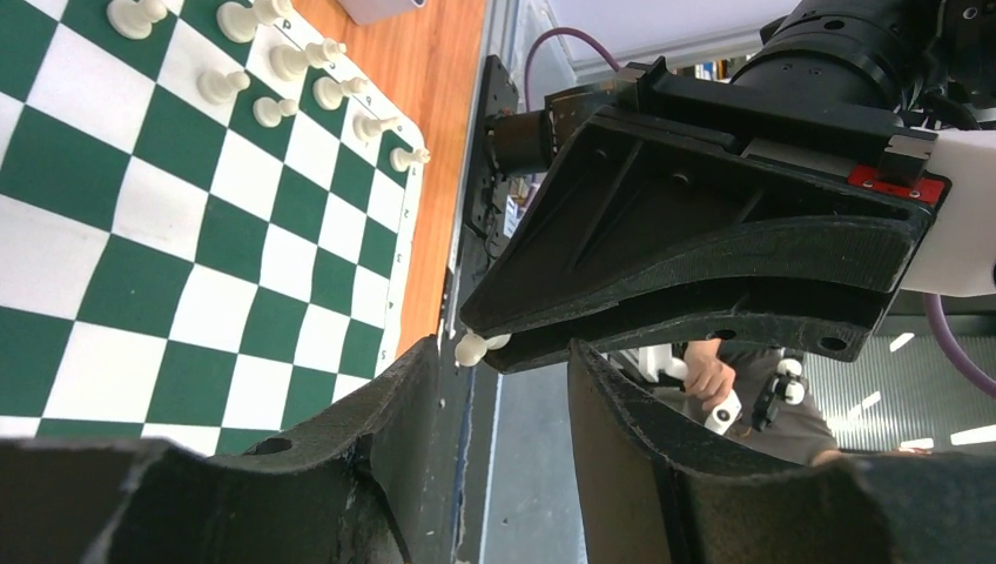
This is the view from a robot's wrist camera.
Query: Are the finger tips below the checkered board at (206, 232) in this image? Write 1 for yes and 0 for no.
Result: 1.
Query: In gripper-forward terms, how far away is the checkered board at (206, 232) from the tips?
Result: Roughly 9.6 centimeters ahead of the tips.
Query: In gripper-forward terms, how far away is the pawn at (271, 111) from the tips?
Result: Roughly 17.1 centimeters ahead of the tips.
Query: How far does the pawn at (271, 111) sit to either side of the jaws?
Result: About 13.0 centimeters to the left, I think.
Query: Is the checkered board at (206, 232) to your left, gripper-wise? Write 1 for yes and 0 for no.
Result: 1
